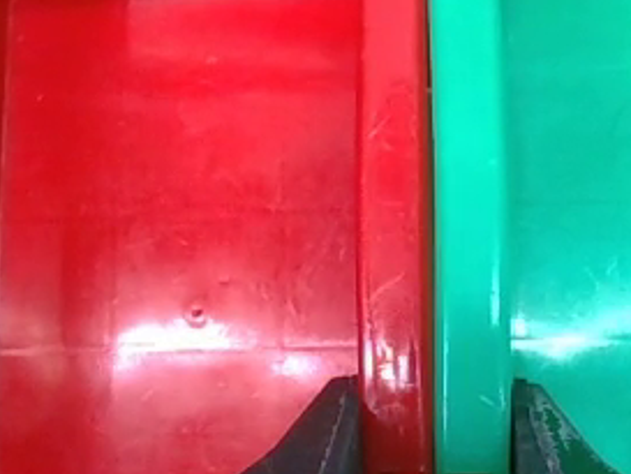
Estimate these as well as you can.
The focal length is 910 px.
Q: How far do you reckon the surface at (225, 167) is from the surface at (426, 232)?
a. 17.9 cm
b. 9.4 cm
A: b
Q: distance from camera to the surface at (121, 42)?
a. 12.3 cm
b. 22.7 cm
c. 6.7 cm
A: b
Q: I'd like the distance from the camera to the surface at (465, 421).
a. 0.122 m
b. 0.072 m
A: a
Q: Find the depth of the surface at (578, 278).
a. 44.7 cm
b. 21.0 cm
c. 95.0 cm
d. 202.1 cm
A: b
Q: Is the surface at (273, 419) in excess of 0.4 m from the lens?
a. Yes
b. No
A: b
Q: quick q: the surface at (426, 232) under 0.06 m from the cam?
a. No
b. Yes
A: a
